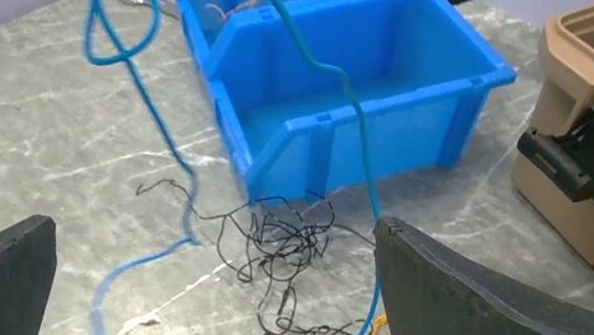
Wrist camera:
Operator: State how much farther from the camera the spot at 451,41 is than the spot at 320,307.
[a] 4.8 cm [b] 12.4 cm [c] 7.8 cm
Robot: [c]
Operator: What is the distance between the camera and the spot at 585,163?
[a] 25.0 cm [b] 15.9 cm [c] 39.2 cm
Robot: [c]
Operator: What distance separates the spot at 571,41 from the camera?
[a] 70.6 cm [b] 40.4 cm
Robot: [b]
Operator: How far is the spot at 235,232 from where the picture was taken?
[a] 86.5 cm [b] 148.7 cm [c] 50.3 cm [d] 29.3 cm
Robot: [c]
Operator: Give the 3D distance separating the spot at 451,41 and the spot at 235,232.
[a] 47.0 cm [b] 27.0 cm
Robot: [b]
Operator: Less than 100 cm between the lens and the spot at 196,29?
[a] Yes [b] No
Robot: [a]
